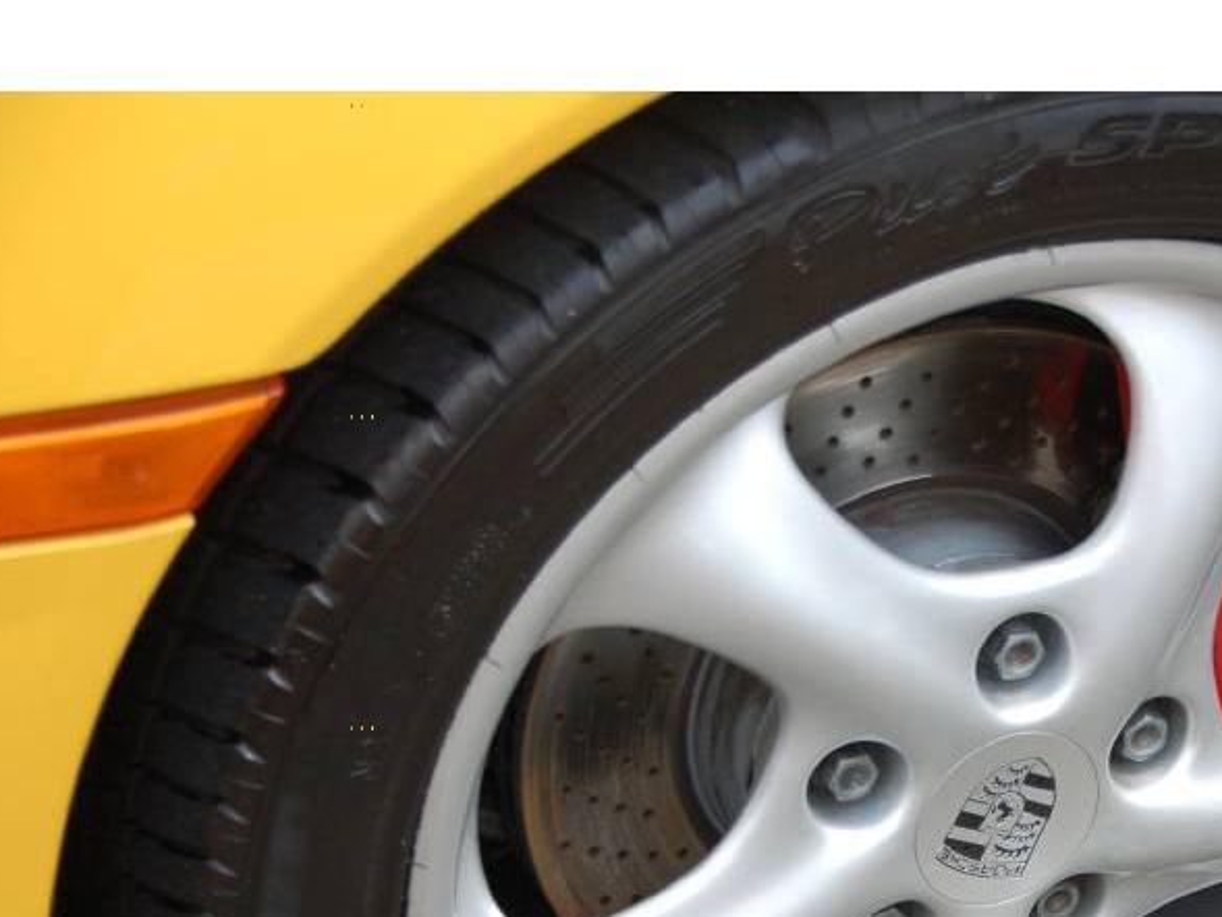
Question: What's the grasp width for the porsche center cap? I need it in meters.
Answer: About 0.08m

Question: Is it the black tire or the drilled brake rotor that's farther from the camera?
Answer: The drilled brake rotor

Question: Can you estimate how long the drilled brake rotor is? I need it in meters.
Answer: About 0.29m

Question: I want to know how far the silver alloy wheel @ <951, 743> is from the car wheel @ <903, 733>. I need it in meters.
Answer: About 0.02m

